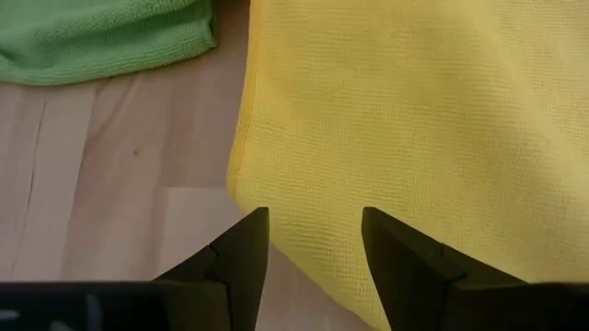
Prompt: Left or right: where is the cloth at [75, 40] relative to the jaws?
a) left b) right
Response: a

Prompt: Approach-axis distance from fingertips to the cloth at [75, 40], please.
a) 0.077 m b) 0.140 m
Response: a

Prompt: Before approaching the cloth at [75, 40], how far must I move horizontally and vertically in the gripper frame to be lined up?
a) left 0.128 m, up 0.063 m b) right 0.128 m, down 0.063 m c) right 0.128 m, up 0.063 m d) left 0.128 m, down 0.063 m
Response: a

